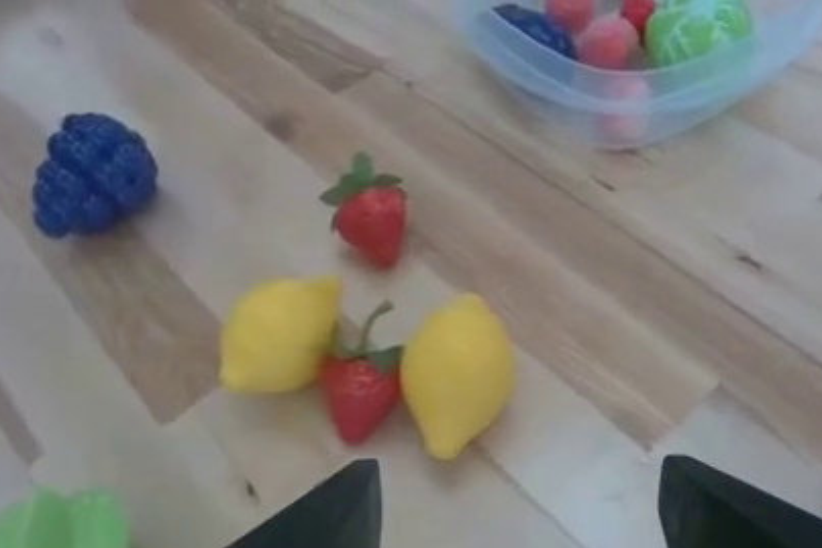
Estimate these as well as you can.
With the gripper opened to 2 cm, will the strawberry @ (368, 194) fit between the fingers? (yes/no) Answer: no
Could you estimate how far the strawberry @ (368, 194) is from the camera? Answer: Somewhere near 29 cm.
